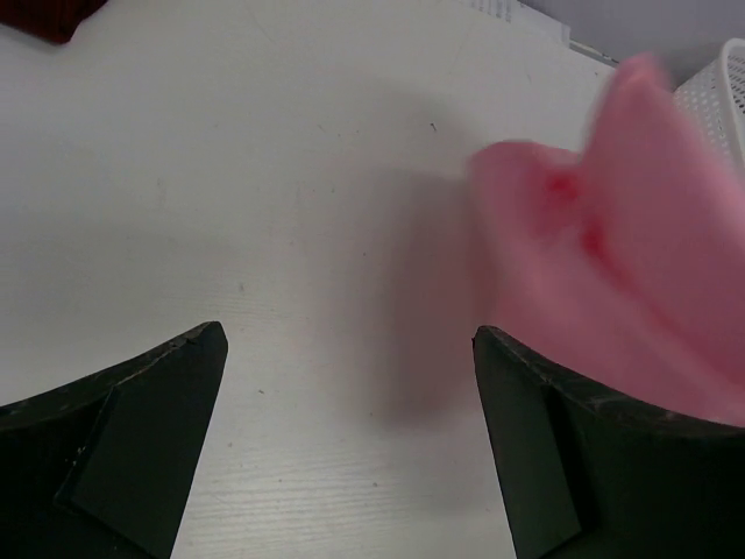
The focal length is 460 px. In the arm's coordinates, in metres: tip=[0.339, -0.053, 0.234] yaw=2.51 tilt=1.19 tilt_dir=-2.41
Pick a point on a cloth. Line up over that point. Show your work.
Cloth: at (52, 20)
Where the gripper would land: (225, 372)
Gap right in the picture ≈ -0.141 m
Gap up in the picture ≈ 0.236 m
Picture right, in the arm's axes = (cos(yaw), sin(yaw)) = (cos(2.51), sin(2.51)) = (-0.807, 0.590)
Picture up, in the arm's axes = (-sin(yaw), cos(yaw)) = (-0.590, -0.807)
Move = gap right × picture right + gap up × picture up = -0.141 × (-0.807, 0.590) + 0.236 × (-0.590, -0.807) = (-0.025, -0.274) m
Target = tip + move = (0.339, -0.053) + (-0.025, -0.274) = (0.314, -0.327) m
Distance to move = √((-0.025)² + (-0.274)²) = 0.275 m
Lined up already (within 0.02 m)? 0.275 ≥ 0.02, so no
